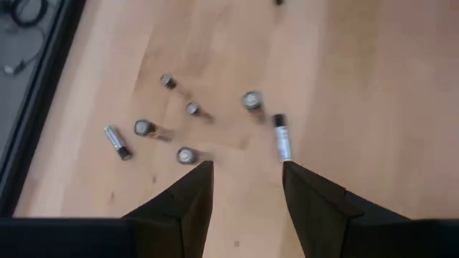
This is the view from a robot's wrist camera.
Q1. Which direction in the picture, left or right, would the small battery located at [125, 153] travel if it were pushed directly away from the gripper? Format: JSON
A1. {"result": "left"}

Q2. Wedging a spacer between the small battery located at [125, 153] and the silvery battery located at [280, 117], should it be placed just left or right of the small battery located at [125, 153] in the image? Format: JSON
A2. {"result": "right"}

